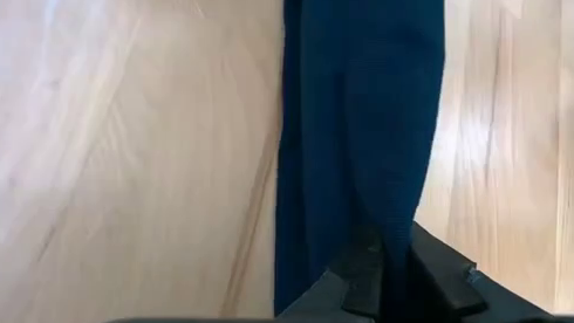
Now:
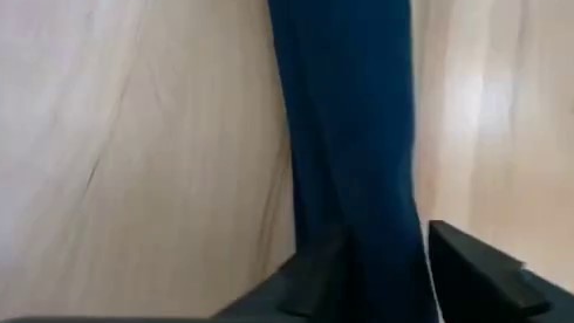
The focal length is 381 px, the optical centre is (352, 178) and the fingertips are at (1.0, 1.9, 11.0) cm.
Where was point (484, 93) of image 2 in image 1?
[458, 147]
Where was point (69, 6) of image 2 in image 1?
[37, 71]
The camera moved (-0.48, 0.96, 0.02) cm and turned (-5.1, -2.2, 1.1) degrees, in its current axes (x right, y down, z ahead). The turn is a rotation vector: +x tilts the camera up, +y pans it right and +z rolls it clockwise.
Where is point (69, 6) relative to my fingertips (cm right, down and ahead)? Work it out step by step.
In image 1: (37, 71)
Lens distortion: small
Without the rotation = (37, 71) rotated by (5.1, 2.2, -1.1) degrees = (50, 43)
Shift in y = 43 − 6 = 37 px
Pixels from centre = 43 − 178 = -135 px
Depth = (focal length × move down − pixels from centre × move ahead) ÷ shift = (381 × 0.96 − (-135) × 0.02) ÷ 37 = (365.76 − (-2.7)) ÷ 37 = 368.46 ÷ 37 = 10.0 cm
Right of the camera = (x − centre x) × depth ÷ focal length = (69 − 352) × 10.0 ÷ 381 = -7.4 cm
Down from the camera = (y − centre y) × depth ÷ focal length = (6 − 178) × 10.0 ÷ 381 = -4.5 cm
Offset = (right, down, depth) − fingertips = (-7.4, -4.5, 10.0) − (1.0, 1.9, 11.0) = (-8.4, -6.4, -1.0) cm
Between the fingers? no
